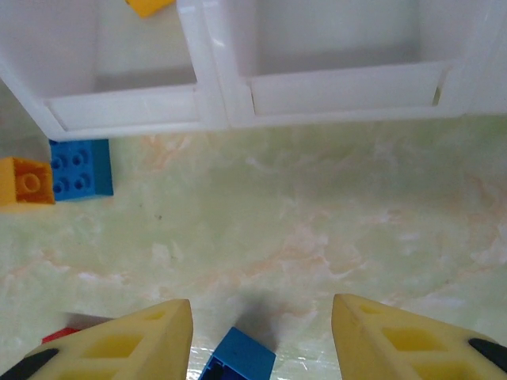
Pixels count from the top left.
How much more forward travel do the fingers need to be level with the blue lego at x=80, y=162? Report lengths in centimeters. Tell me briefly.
Close to 12.4 cm.
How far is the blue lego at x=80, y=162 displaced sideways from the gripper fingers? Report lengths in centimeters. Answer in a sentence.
I'd say 11.8 cm to the left.
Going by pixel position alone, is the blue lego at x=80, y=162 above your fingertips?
Yes.
